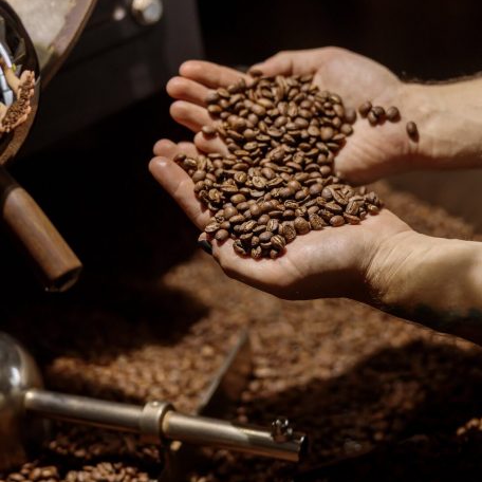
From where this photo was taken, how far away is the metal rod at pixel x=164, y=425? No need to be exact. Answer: 95 cm.
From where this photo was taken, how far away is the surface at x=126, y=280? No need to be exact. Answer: 128 cm.
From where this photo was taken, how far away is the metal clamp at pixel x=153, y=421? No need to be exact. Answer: 95 cm.
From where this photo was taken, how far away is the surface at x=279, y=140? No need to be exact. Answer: 101 cm.
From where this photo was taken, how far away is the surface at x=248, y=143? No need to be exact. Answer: 101 cm.
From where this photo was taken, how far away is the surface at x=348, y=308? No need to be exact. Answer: 124 cm.
